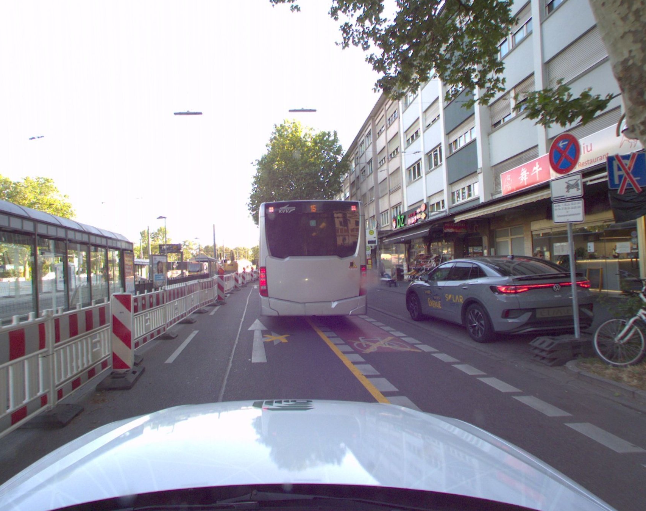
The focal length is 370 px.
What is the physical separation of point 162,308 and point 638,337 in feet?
25.3

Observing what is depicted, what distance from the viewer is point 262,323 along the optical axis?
31.6 ft

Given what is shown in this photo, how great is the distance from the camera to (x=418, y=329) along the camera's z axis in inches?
345

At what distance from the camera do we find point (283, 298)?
8.27m

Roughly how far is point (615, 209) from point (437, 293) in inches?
135

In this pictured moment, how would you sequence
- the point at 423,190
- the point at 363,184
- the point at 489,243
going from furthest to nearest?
the point at 363,184, the point at 423,190, the point at 489,243

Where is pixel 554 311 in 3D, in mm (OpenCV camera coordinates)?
(3806, 932, 6675)

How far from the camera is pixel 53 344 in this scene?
11.4ft

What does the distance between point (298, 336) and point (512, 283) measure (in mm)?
4134

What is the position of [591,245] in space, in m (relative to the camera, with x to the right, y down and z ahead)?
(8.51, -0.33, 13.04)

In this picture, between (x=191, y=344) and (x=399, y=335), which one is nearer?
(x=191, y=344)

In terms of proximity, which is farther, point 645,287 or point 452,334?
point 452,334

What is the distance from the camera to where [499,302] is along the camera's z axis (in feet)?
22.3

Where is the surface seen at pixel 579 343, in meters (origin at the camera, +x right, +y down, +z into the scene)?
(3.64, 1.25, 5.79)

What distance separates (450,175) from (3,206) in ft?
66.5

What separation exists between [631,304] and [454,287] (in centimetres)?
313

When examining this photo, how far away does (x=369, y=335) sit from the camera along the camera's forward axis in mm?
8077

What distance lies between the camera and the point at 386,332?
27.7ft

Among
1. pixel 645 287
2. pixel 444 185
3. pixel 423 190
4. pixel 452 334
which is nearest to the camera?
pixel 645 287

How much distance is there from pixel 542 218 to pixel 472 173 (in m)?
5.12

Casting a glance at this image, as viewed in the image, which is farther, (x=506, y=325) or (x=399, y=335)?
(x=399, y=335)

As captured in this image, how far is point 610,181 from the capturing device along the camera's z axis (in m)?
7.33

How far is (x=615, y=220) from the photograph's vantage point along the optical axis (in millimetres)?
7333
